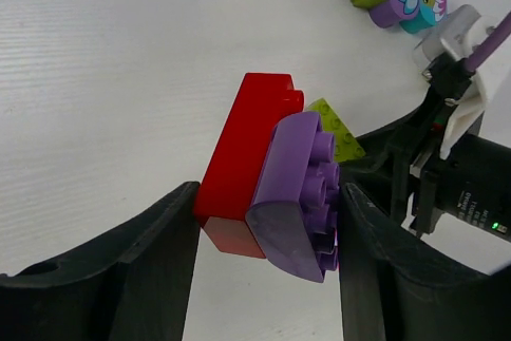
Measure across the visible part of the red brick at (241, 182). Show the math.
True size ≈ 6.8 cm
Endpoints: (223, 251), (270, 74)
Size in the image = √((270 - 223)² + (251 - 74)²) = 183 px
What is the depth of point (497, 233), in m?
0.255
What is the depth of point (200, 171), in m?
0.327
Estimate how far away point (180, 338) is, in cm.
12.4
